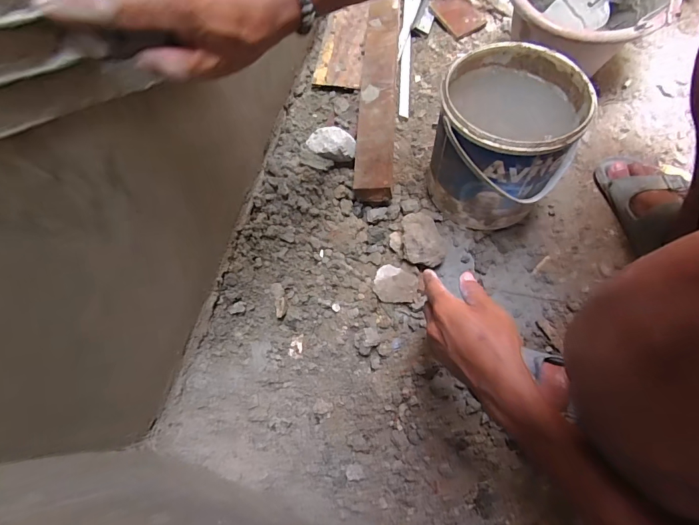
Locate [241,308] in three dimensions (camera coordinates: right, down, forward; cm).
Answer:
(-15.7, 6.8, 56.7)

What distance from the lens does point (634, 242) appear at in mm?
575

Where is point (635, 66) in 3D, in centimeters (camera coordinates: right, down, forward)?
(52.3, -35.7, 71.0)

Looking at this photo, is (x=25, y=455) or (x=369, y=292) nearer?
(x=25, y=455)

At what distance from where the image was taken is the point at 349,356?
21.23 inches

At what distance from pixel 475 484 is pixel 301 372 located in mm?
262

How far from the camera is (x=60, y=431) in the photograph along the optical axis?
0.337 metres

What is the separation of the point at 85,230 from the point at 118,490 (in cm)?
21.3

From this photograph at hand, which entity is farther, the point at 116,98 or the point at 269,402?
the point at 269,402

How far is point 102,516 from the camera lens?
269 mm

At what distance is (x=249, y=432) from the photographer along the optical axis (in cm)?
51.3

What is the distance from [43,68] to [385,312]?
0.446m

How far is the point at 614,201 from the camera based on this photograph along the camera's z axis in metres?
0.595

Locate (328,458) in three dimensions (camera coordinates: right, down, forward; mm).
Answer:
(-27, 253, 501)

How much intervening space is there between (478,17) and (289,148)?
1.552 ft

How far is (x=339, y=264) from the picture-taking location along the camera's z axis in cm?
59.0

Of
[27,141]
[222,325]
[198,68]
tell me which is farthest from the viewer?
[222,325]

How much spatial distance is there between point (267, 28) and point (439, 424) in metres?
0.475

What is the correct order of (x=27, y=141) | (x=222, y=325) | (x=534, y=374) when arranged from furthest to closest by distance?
(x=222, y=325)
(x=534, y=374)
(x=27, y=141)

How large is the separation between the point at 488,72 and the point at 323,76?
0.319 meters

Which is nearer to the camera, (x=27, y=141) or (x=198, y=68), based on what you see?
(x=27, y=141)

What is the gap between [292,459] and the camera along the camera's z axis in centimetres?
50.0

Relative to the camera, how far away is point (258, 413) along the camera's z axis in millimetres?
520
